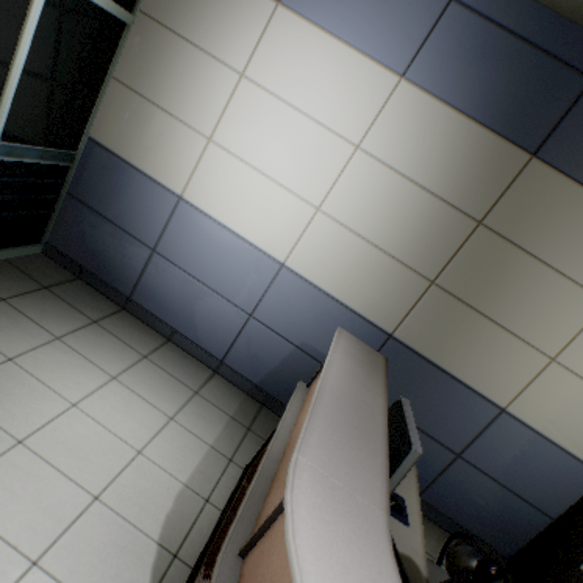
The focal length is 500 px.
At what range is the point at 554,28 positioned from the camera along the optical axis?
139 inches

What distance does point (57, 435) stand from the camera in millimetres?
2569

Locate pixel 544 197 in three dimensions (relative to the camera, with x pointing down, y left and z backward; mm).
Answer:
(-586, -1638, -3686)

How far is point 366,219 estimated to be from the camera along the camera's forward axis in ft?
12.8

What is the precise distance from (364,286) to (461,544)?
8.31 feet

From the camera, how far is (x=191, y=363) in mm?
4182

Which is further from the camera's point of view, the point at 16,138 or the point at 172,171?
the point at 172,171

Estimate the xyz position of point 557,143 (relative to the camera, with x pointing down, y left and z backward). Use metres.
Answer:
(-0.92, -1.66, -3.62)

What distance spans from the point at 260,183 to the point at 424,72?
130cm

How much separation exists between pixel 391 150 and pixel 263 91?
1.02 m

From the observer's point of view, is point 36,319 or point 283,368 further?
point 283,368

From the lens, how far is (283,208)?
3.97m

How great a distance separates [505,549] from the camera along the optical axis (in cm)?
415

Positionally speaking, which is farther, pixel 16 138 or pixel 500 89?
pixel 500 89

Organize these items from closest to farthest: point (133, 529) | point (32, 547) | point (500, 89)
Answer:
point (32, 547) → point (133, 529) → point (500, 89)

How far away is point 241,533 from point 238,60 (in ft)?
10.9

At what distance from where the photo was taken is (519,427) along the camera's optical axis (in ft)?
13.0

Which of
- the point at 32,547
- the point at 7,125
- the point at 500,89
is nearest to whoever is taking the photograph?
the point at 32,547

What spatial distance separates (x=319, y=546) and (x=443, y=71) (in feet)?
10.9

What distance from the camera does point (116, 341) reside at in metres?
3.79

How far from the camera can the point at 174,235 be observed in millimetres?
4146

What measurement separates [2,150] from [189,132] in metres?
1.37

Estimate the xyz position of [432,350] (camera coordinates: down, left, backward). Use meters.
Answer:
(0.48, -1.04, -3.97)
